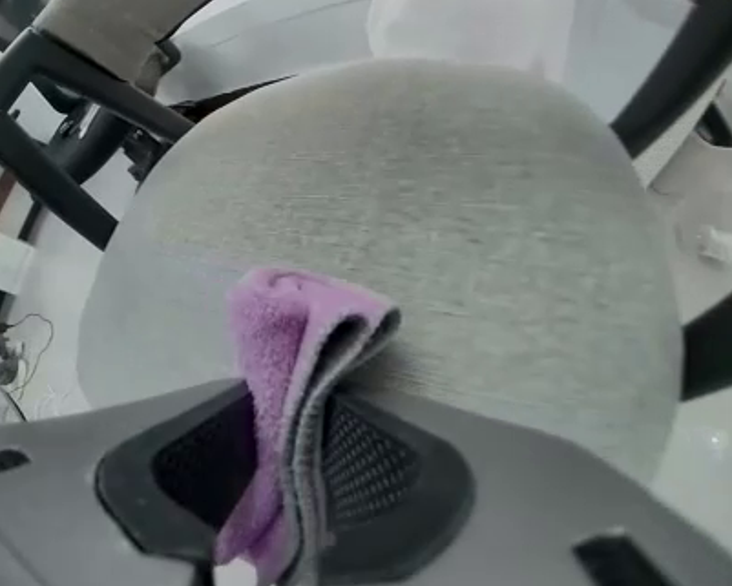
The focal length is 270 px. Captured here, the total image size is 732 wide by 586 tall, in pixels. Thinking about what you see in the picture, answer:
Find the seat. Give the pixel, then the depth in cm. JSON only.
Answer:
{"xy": [481, 227], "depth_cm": 13.3}

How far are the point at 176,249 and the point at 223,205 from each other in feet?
0.164

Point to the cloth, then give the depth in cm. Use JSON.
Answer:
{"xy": [283, 373], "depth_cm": 9.6}

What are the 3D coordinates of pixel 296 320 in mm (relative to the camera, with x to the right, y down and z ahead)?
(-24, 10, 96)

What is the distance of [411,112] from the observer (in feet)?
0.532

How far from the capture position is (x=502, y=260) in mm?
127

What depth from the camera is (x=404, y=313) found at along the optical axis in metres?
0.129

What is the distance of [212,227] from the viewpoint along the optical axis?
166 mm

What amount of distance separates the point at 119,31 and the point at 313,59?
712mm

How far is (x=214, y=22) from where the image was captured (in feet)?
1.677

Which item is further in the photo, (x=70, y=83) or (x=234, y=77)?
(x=234, y=77)

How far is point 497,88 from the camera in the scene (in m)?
0.156

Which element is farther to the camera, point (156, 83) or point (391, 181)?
point (156, 83)

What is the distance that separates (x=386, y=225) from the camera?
0.142 metres

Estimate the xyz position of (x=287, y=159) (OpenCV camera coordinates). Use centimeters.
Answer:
(-5.1, -9.3, 17.1)

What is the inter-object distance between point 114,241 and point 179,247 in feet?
0.362

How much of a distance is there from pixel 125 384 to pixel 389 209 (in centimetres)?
21.7

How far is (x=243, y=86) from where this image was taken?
74.5cm
